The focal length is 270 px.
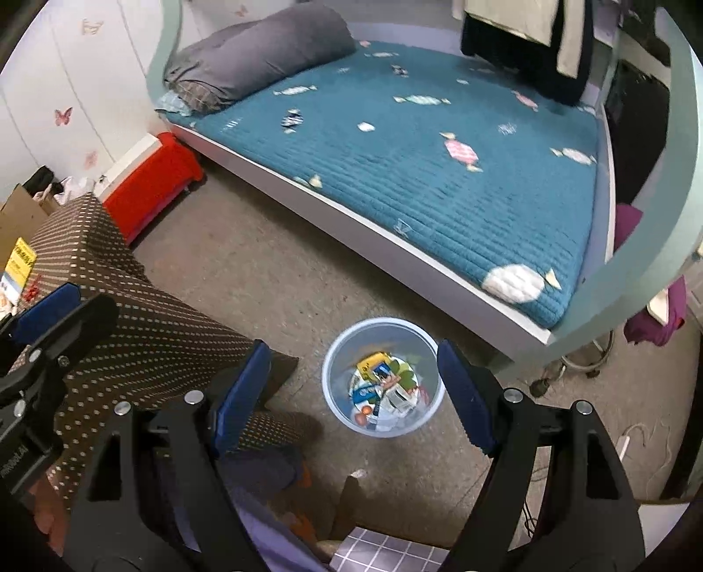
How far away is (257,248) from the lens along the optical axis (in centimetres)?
103.3

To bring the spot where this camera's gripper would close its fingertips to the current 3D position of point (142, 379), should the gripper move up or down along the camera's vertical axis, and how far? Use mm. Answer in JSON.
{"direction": "down", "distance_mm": 84}

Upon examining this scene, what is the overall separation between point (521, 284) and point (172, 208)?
1.607 meters

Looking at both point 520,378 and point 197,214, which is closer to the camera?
point 520,378

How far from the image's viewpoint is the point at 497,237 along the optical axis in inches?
16.48

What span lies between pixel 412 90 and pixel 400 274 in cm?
66.8

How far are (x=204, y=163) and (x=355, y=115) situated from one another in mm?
1173

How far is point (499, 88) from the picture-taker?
765mm

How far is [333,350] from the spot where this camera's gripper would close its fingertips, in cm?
43.5

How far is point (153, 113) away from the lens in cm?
105.7

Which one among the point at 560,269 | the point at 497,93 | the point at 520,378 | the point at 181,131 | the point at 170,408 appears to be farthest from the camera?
the point at 181,131

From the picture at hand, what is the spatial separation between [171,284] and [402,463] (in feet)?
3.674

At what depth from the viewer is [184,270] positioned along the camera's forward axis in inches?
40.37

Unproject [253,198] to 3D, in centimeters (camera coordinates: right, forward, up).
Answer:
(-47.1, 118.5, 34.2)

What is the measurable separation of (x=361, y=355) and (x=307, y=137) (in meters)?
0.605

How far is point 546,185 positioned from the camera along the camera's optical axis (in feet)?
1.553

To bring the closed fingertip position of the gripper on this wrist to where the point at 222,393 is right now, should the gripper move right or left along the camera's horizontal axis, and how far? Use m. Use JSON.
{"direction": "left", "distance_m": 0.045}

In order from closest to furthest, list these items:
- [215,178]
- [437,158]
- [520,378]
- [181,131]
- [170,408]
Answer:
[170,408] < [437,158] < [520,378] < [181,131] < [215,178]

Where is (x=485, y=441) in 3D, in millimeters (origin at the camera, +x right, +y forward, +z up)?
(39, 62, -50)

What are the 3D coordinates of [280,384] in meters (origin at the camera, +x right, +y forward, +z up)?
(-0.218, 0.746, -0.341)

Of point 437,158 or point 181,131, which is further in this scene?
point 181,131

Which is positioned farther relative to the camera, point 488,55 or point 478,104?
point 488,55

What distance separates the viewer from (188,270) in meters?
1.022

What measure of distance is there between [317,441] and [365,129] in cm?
87.5

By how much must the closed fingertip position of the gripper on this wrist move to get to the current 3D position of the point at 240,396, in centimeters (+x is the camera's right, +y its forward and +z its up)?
(-4.1, -4.7, -0.7)

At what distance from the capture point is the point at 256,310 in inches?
35.40

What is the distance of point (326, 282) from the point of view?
3.035 feet
